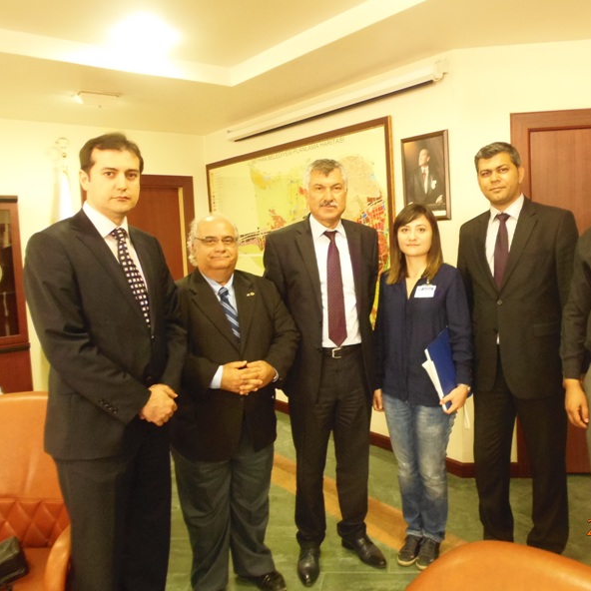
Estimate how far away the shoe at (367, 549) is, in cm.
251.0
